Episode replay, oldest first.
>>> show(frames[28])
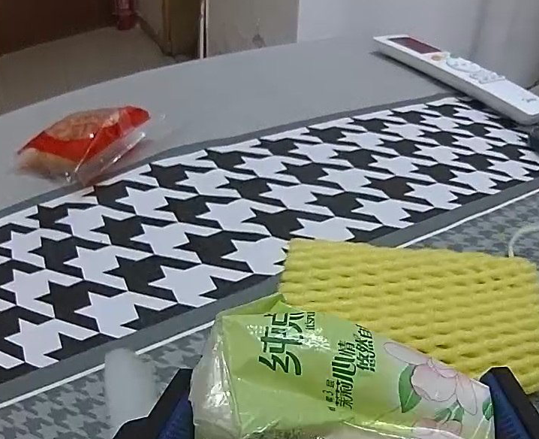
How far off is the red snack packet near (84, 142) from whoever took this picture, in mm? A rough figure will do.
Approximately 258 mm.
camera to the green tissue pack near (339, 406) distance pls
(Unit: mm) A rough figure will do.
Approximately 96 mm.
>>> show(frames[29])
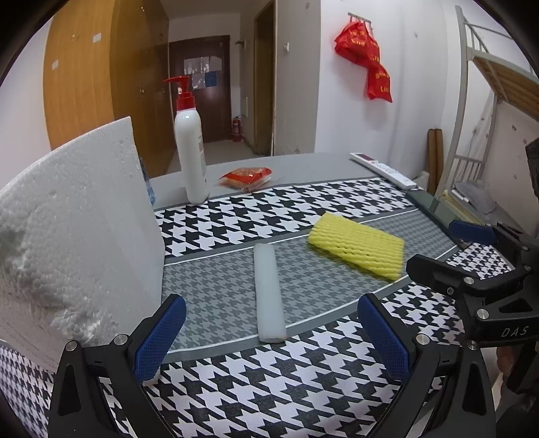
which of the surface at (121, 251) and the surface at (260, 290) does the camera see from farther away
The surface at (260, 290).
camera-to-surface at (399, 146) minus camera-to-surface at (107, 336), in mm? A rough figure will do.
Approximately 1388 mm.
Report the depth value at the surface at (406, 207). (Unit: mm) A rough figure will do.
Approximately 313 mm.
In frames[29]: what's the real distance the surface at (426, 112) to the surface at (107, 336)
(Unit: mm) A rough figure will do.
Approximately 2326 mm.
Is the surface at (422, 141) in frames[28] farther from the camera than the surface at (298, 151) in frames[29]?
No.
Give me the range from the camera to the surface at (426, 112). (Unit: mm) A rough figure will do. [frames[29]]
Approximately 1291 mm.
